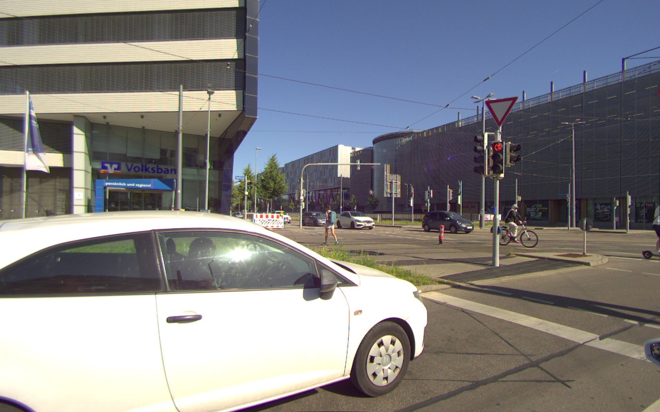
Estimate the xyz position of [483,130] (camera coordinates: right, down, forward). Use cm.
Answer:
(409, -202, 918)

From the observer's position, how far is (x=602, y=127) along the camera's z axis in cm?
5450

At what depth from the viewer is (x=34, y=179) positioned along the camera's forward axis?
95.3ft

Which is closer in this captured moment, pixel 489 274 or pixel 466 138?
pixel 489 274

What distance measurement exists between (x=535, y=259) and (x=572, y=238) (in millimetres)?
11366

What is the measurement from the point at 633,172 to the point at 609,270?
190 ft

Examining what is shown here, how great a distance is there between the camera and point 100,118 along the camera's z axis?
93.0ft

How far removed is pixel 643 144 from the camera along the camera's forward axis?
49941mm

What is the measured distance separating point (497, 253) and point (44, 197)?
35.4 meters

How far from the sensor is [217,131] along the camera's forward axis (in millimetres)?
32211

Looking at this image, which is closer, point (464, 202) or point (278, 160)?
point (278, 160)

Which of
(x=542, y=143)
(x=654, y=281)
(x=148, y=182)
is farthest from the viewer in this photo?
(x=542, y=143)

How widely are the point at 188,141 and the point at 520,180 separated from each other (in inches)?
2415

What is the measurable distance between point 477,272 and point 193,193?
114ft

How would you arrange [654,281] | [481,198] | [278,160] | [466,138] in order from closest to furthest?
1. [654,281]
2. [481,198]
3. [278,160]
4. [466,138]

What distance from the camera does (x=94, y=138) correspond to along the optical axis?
95.4ft

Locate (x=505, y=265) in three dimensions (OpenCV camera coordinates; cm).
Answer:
(446, 141, 873)

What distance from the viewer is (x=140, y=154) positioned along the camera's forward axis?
30.7 meters

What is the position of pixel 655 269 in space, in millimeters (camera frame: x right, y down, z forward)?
(8218, 1499, 8629)

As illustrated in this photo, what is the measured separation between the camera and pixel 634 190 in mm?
51024

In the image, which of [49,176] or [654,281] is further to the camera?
[49,176]

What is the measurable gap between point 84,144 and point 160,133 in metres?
6.06

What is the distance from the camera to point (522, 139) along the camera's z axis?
66172 mm
